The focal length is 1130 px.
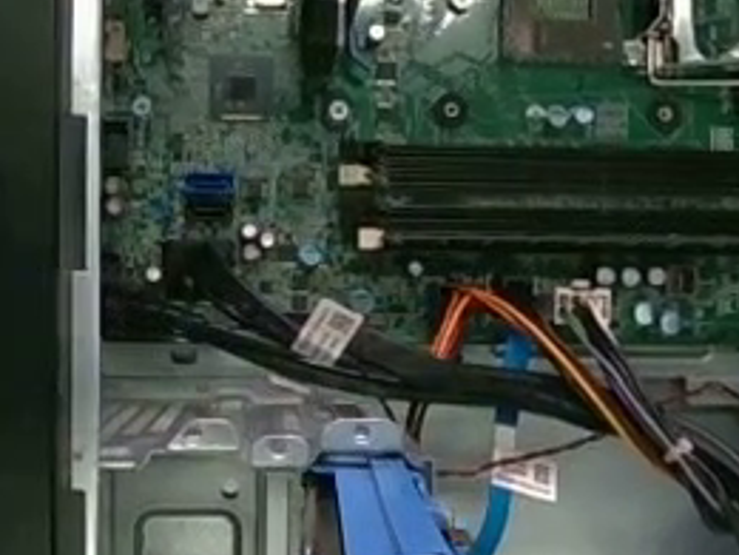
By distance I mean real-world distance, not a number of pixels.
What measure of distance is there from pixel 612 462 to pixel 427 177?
0.412 ft

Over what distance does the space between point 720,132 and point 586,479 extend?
0.132 m

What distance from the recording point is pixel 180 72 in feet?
1.250

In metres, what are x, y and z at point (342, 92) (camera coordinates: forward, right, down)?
(0.387, -0.009, -0.063)

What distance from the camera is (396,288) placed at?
1.265 ft

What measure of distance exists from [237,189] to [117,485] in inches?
4.38

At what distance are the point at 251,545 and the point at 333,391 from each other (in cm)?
8.1

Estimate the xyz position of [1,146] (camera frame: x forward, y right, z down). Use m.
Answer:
(0.221, -0.073, -0.026)

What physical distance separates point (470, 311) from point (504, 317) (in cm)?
1.1

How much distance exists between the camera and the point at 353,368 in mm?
321

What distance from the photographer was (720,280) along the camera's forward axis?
1.307 ft

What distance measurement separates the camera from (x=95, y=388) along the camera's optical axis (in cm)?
23.0

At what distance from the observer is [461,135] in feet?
1.282

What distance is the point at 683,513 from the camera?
415 mm

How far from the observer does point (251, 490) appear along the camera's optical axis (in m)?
0.393

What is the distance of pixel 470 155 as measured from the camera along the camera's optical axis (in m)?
0.386

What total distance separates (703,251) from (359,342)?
14.3cm

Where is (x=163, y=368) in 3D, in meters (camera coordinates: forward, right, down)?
(0.389, -0.072, 0.032)
